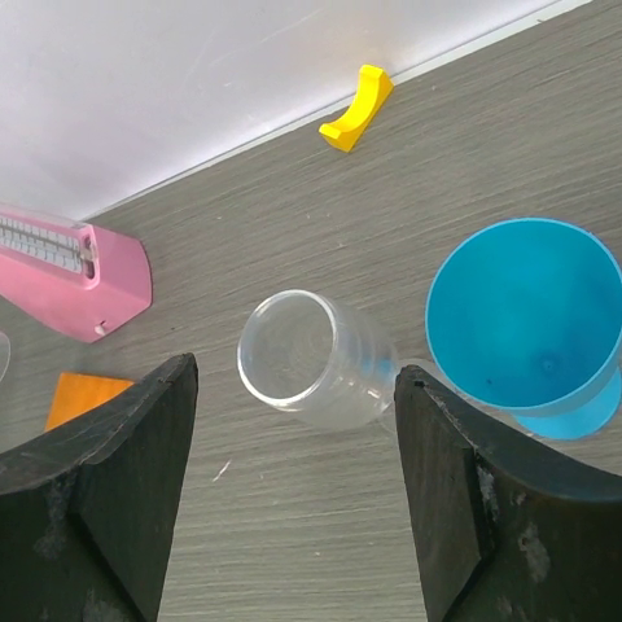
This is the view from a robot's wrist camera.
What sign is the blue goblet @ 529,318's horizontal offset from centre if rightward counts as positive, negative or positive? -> positive
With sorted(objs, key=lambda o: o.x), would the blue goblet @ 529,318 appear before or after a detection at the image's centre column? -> after
